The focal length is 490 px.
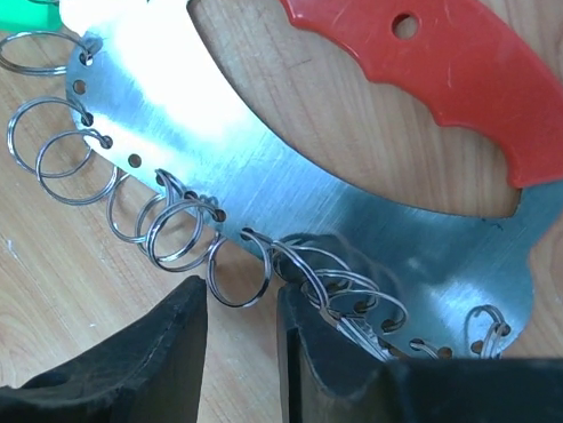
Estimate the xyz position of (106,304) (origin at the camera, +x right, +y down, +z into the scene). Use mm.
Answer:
(-59, 32, 163)

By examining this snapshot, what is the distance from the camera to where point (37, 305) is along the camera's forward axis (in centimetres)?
16.7

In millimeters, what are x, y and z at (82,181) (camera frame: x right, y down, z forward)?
(-63, -10, 154)

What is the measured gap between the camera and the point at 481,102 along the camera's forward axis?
12.8cm

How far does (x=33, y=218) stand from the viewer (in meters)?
0.16

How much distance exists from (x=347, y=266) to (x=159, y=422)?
0.247 ft

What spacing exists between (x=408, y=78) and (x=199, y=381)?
100 mm

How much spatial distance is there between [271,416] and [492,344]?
0.246ft

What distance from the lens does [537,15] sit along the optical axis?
12.6 centimetres

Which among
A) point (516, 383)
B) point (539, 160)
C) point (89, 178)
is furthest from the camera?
point (89, 178)

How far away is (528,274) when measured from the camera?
0.14 m

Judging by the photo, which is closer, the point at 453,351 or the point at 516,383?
the point at 516,383

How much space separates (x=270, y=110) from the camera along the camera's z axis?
0.462 ft

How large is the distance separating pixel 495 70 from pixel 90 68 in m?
0.11

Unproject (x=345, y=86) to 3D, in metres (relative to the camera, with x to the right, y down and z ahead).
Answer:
(0.017, -0.034, 0.136)

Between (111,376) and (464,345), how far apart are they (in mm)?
107

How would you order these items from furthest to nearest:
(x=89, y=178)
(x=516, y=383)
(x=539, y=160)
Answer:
1. (x=89, y=178)
2. (x=539, y=160)
3. (x=516, y=383)

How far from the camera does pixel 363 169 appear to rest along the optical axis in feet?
0.46

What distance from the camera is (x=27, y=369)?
0.17 metres

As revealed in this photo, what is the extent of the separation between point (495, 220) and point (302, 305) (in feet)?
0.20

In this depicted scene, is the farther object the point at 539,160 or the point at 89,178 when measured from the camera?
the point at 89,178

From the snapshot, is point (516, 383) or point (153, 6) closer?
point (516, 383)

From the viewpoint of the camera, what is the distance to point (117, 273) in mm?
160
